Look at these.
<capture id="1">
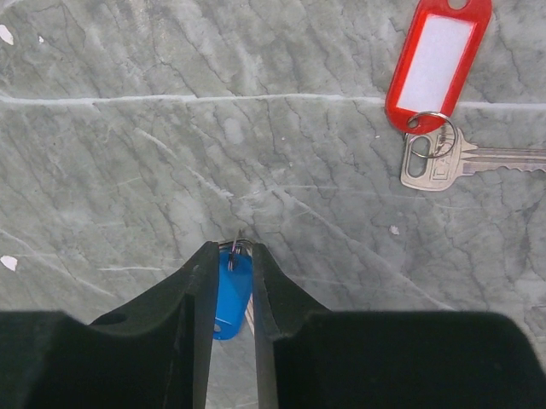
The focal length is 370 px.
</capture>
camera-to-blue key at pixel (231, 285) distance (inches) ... 6.3
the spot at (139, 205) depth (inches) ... 6.2
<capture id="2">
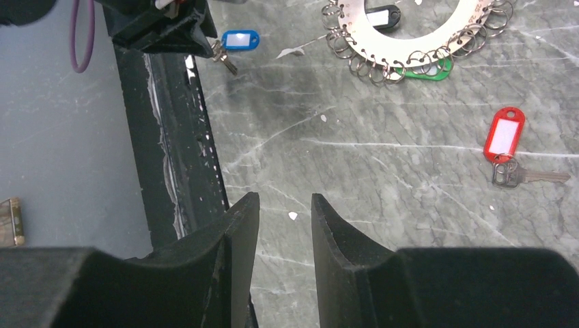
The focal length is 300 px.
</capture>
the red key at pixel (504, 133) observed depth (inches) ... 9.8
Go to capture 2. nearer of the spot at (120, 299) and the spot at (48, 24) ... spot at (120, 299)
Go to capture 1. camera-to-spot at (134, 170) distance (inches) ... 6.0
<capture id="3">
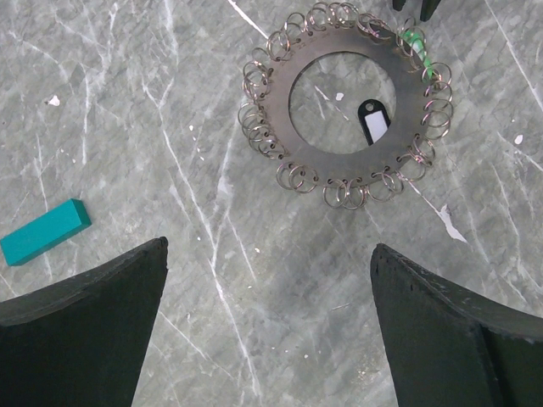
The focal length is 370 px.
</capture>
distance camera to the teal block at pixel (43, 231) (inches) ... 12.4
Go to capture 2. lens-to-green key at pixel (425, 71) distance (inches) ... 10.8
